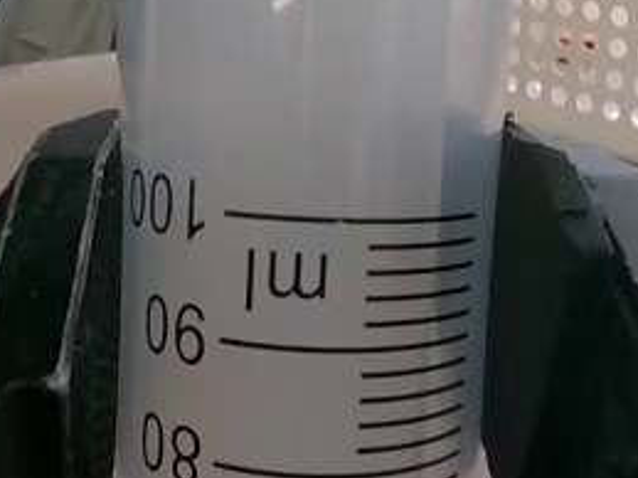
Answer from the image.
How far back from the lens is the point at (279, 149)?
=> 77 millimeters
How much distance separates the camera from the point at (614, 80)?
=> 449 millimeters
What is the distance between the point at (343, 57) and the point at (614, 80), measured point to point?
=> 399 millimeters
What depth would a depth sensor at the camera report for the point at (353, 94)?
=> 76 millimeters
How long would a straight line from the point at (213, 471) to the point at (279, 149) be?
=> 28 millimeters
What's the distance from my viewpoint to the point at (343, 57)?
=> 76 millimeters
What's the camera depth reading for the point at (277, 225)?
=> 78 millimeters
